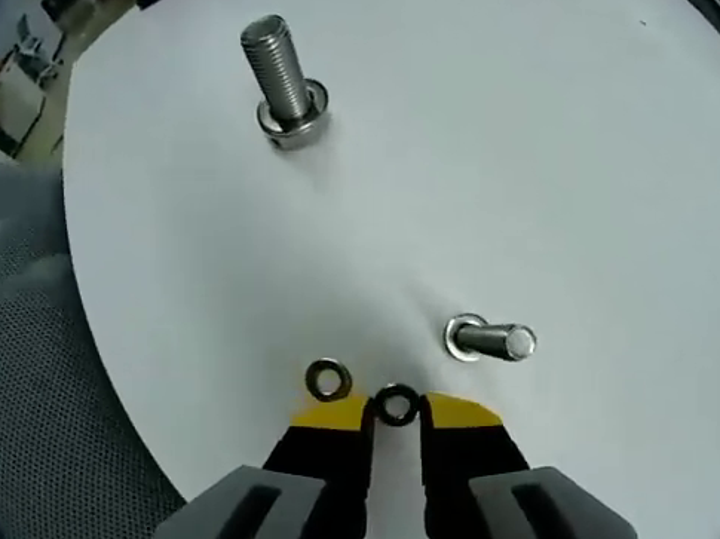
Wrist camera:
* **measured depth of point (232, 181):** 0.151 m
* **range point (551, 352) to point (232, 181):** 0.179 m
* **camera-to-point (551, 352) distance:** 0.122 m
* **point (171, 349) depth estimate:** 0.137 m
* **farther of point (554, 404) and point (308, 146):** Point (308, 146)
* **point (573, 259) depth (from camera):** 0.129 m
